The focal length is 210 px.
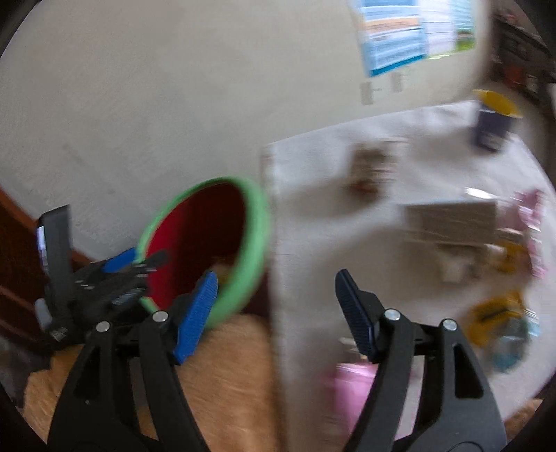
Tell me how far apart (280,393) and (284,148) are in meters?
0.363

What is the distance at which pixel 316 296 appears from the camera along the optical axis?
218 millimetres

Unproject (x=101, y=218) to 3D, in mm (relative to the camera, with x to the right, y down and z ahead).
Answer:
(-473, 0, 435)

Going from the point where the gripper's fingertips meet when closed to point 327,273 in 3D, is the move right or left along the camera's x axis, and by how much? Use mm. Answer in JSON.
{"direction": "right", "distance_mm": 55}

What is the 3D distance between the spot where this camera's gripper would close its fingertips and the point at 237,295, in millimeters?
107

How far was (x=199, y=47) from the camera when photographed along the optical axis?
0.993ft

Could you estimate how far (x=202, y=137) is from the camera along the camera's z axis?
1.477ft

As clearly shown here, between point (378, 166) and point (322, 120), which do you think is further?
point (322, 120)

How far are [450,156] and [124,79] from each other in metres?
0.596

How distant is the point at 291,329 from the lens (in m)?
0.205

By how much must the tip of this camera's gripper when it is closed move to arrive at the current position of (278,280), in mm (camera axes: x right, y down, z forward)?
(1, 35, 110)

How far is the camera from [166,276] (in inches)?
13.88

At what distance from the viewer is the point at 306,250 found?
0.250 metres

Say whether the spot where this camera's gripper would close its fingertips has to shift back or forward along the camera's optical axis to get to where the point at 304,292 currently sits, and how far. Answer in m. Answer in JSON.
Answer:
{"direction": "forward", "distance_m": 0.095}

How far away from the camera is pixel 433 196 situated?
0.736 feet

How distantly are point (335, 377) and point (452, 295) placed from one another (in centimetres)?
15.0

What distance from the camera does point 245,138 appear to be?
0.505 meters

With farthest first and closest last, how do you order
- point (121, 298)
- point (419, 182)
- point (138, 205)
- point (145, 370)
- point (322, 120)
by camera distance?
point (322, 120) → point (138, 205) → point (419, 182) → point (121, 298) → point (145, 370)

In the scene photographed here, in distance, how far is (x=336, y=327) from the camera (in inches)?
7.58

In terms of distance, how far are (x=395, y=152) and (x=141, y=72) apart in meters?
0.458

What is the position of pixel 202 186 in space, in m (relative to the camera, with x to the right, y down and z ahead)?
(-0.130, -0.055, 0.356)

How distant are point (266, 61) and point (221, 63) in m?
0.103

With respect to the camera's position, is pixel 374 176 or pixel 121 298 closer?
pixel 121 298

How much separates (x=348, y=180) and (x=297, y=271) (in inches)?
4.77

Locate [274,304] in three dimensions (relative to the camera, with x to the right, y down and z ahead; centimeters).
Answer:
(-0.2, 9.6, 22.6)

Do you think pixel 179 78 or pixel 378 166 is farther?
pixel 179 78

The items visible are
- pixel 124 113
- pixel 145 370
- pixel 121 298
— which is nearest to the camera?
pixel 145 370
